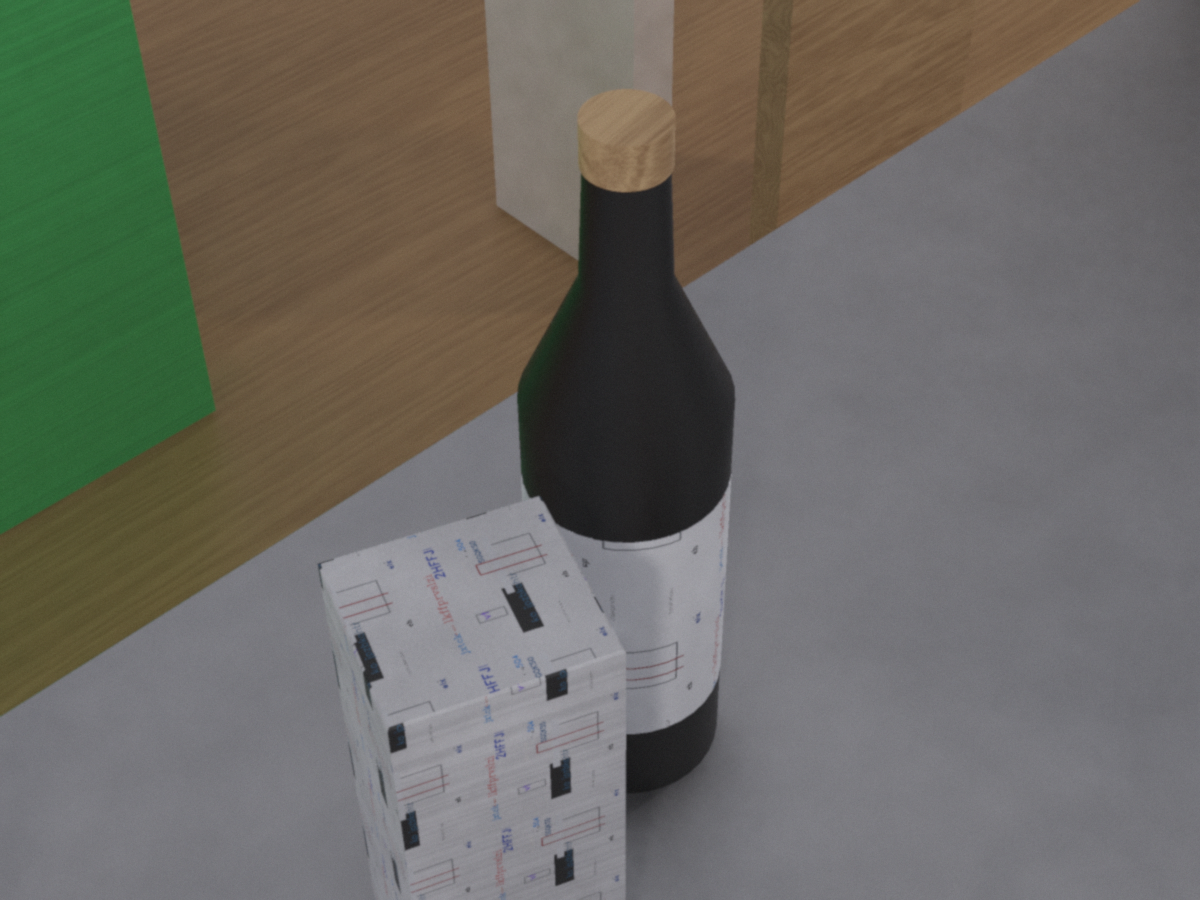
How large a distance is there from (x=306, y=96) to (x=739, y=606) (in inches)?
75.36

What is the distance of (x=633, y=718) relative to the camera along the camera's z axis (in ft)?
2.38

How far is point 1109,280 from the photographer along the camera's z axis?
0.99 m

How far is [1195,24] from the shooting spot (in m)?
1.16

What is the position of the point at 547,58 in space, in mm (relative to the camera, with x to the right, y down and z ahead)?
(-60, -450, 2172)

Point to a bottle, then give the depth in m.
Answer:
(637, 437), 0.627 m

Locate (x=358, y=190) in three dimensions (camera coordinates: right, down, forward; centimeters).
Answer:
(-31.3, -33.6, 245.1)

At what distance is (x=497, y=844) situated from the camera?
23.78 inches

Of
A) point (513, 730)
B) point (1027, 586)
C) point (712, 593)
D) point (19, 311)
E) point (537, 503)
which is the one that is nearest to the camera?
point (513, 730)

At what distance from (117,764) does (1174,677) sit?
44.3 cm

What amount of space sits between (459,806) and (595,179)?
197mm

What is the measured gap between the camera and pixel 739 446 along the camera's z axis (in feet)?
2.96

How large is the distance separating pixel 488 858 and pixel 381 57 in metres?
2.19

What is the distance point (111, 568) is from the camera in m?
1.99

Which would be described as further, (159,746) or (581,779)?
(159,746)

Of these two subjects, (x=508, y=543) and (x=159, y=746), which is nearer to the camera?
(x=508, y=543)

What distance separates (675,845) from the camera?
0.74 meters

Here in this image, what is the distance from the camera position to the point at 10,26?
1.70m
